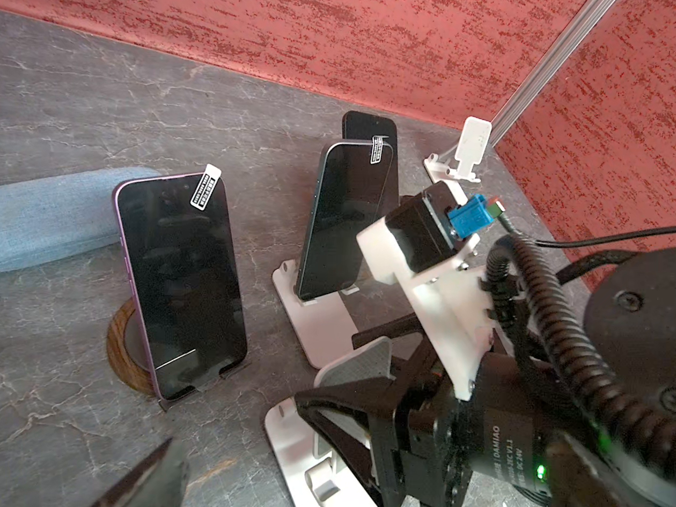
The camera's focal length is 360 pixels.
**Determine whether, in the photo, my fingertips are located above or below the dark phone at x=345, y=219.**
Below

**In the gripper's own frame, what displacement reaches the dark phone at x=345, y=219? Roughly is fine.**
15 mm left; 35 mm down; 236 mm forward

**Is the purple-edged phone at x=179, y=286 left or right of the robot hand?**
Left

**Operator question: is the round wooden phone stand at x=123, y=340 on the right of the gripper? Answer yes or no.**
No

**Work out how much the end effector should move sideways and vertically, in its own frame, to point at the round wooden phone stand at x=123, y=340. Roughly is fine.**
189 mm left; 101 mm down

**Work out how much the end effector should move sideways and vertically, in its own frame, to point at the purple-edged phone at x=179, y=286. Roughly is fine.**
126 mm left; 46 mm down

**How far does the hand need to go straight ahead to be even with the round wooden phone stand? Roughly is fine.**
Approximately 165 mm

